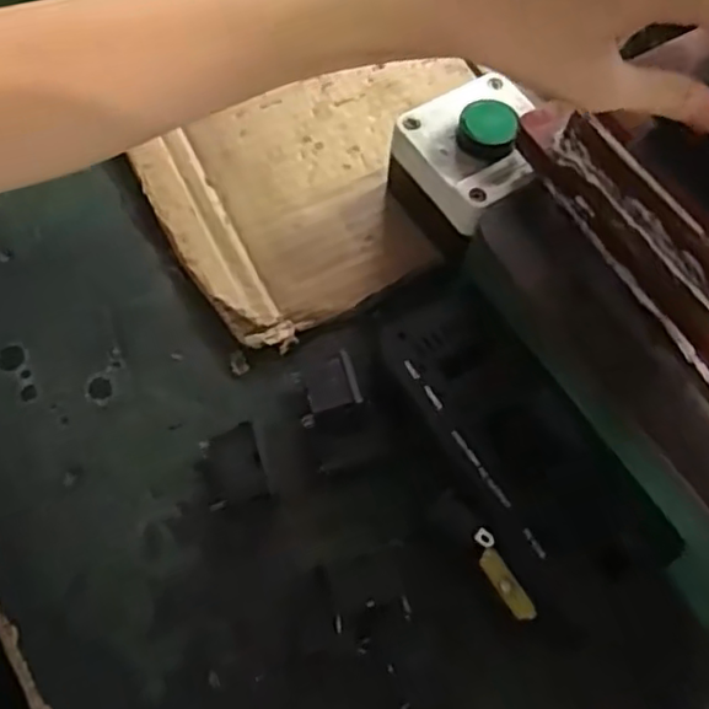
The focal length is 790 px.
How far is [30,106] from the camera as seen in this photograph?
276 millimetres

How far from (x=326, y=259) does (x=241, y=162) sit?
0.07 m

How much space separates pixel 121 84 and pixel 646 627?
30.1 cm

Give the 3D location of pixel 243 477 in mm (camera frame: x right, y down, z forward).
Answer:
(-47, 51, 346)

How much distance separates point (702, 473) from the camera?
30.6 centimetres

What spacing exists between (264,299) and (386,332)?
0.226 ft

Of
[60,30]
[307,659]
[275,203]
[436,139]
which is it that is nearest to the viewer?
[60,30]

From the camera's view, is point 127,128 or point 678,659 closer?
point 127,128

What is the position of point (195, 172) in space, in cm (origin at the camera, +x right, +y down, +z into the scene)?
(-8.4, -9.7, 41.1)

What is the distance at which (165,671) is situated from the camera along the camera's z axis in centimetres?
33.1

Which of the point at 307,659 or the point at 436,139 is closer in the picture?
the point at 307,659

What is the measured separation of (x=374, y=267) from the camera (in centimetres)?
39.7

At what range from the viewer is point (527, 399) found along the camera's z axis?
1.109 feet

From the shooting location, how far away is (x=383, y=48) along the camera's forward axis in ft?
0.93

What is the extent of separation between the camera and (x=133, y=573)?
0.34 meters

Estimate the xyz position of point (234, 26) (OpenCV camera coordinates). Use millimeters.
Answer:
(-43, -118, 272)

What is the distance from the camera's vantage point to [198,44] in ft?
0.90

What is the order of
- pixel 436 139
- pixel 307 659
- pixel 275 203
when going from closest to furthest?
pixel 307 659 < pixel 436 139 < pixel 275 203

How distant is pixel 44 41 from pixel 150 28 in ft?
0.12

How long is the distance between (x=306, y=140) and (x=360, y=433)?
169mm

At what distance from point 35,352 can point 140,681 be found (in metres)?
0.15

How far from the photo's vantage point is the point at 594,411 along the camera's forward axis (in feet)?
1.09

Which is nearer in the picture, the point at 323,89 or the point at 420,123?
the point at 420,123
